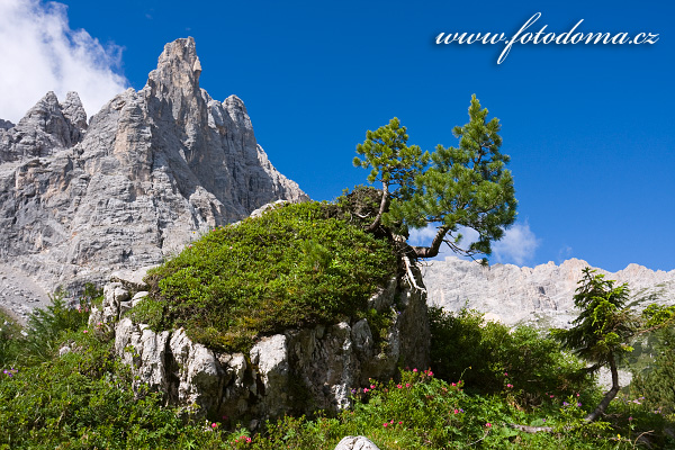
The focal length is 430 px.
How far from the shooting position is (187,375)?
316 inches

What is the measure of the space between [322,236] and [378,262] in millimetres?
1762

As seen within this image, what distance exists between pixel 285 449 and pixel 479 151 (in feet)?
30.5

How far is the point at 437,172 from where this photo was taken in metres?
11.5

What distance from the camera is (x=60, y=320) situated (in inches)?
494

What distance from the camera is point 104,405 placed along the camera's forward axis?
24.6 ft

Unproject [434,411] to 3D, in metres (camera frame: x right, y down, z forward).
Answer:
(1.89, 3.62, 8.27)

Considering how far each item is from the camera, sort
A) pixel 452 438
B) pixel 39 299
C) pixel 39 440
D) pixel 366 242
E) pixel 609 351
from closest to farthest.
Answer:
pixel 39 440, pixel 452 438, pixel 609 351, pixel 366 242, pixel 39 299

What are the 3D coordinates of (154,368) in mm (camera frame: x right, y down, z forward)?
(-3554, 2788, 8281)

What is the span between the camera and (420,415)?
8.03 meters

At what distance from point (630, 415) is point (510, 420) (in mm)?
4186

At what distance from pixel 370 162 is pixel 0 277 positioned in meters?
86.7

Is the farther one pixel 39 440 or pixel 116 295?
pixel 116 295

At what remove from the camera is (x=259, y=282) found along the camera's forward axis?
10078 millimetres

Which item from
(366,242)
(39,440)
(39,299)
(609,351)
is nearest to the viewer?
(39,440)

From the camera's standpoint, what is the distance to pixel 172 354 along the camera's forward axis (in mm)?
8516

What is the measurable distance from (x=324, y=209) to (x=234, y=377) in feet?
22.3

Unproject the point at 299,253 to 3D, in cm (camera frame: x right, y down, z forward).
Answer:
(-100, 76, 1130)

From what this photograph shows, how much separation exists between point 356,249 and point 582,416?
6497mm

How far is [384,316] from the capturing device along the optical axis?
10.4 m

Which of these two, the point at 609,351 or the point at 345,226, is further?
the point at 345,226

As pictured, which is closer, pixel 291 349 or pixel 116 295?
pixel 291 349

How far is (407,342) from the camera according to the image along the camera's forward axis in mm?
11352
